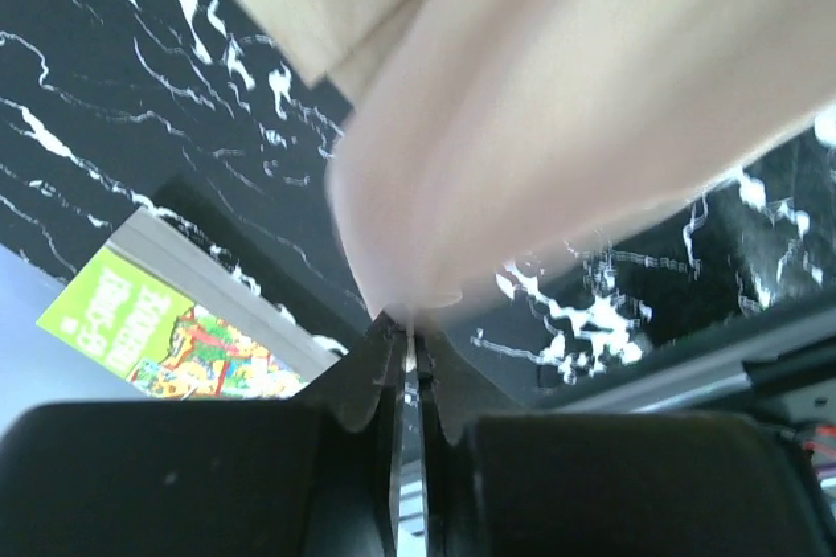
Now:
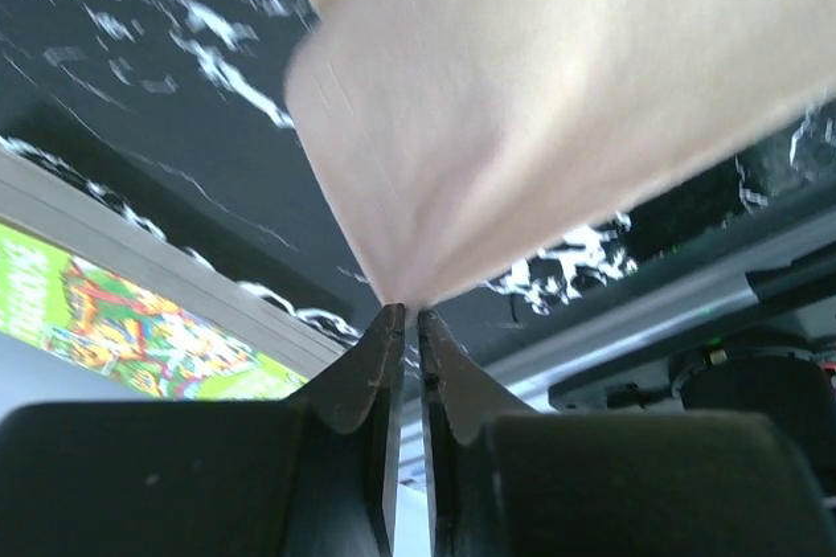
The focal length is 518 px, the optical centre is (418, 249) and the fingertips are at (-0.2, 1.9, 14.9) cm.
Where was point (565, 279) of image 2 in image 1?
[594, 355]
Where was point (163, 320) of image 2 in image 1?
[250, 363]
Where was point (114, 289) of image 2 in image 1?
[218, 334]
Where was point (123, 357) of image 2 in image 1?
[198, 392]
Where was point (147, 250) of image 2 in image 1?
[247, 303]
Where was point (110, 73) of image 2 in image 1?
[260, 168]
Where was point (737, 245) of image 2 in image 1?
[735, 338]
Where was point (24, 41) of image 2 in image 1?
[201, 140]
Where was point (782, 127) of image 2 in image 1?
[771, 249]
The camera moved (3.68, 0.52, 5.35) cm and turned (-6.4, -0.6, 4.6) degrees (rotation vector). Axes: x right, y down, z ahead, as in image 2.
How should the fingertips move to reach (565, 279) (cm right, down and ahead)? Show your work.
In image 1: (594, 355)
Lens distortion: small
With the camera's turn undone = (594, 355) rotated by (6.4, 0.6, -4.6) degrees = (603, 282)
Shift in x = 603 - 565 = 38 px
Pixels from centre = 603 - 418 = 185 px
Depth = (focal length · move right - pixels from centre · move ahead) / shift = (518 · 3.68 - 185 · 5.35) / 38 = (1906.24 - 989.75) / 38 = 916.49 / 38 = 24.1 cm
Right of the camera = (x - centre x) · depth / focal length = (565 - 418) · 24.1 / 518 = 6.8 cm
Down from the camera = (y - centre y) · depth / focal length = (279 - 249) · 24.1 / 518 = 1.4 cm
From the fingertips = (right, down, depth) - fingertips = (6.8, 1.4, 24.1) - (-0.2, 1.9, 14.9) = (7.0, -0.5, 9.2) cm
Between the fingers? no
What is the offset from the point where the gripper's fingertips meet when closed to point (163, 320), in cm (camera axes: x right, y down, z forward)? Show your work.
In image 1: (250, 363)
Lens distortion: small
With the camera's turn undone = (250, 363) rotated by (6.4, 0.6, -4.6) degrees = (266, 316)
Shift in x = 266 - 163 = 103 px
Pixels from centre = 266 - 418 = -152 px
Depth = (focal length · move right - pixels from centre · move ahead) / shift = (518 · 3.68 - (-152) · 5.35) / 103 = (1906.24 - (-813.2)) / 103 = 2719.44 / 103 = 26.4 cm
Right of the camera = (x - centre x) · depth / focal length = (163 - 418) · 26.4 / 518 = -13.0 cm
Down from the camera = (y - centre y) · depth / focal length = (320 - 249) · 26.4 / 518 = 3.6 cm
From the fingertips = (right, down, depth) - fingertips = (-13.0, 3.6, 26.4) - (-0.2, 1.9, 14.9) = (-12.8, 1.7, 11.5) cm
Between the fingers? no
